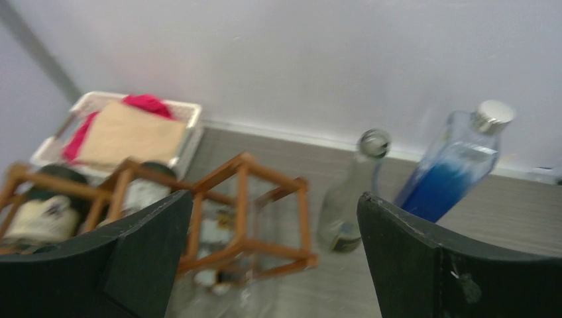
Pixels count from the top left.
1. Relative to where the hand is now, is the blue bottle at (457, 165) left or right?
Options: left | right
right
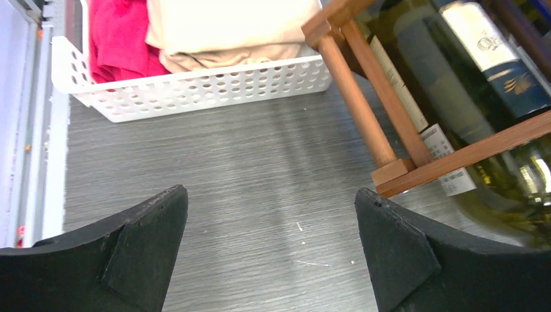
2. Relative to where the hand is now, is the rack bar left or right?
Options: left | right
right
